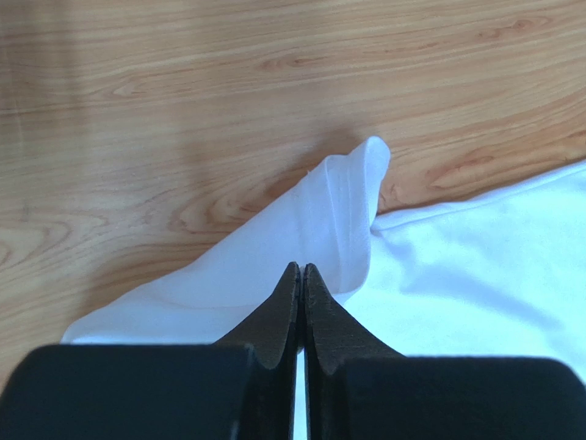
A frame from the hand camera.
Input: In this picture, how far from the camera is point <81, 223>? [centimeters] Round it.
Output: 20
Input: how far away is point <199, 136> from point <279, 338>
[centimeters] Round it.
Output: 15
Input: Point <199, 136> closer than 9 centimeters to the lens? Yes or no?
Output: No
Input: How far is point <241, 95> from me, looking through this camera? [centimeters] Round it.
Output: 21
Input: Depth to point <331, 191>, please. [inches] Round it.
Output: 9
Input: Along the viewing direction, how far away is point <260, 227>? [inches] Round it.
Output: 9
